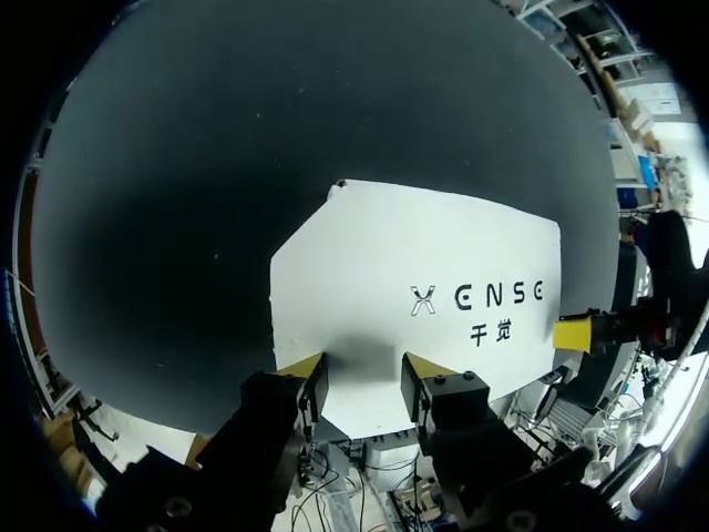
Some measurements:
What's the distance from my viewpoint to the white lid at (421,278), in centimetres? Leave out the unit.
14.7
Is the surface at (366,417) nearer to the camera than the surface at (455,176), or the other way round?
surface at (366,417)
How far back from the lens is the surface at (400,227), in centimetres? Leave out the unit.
14.5
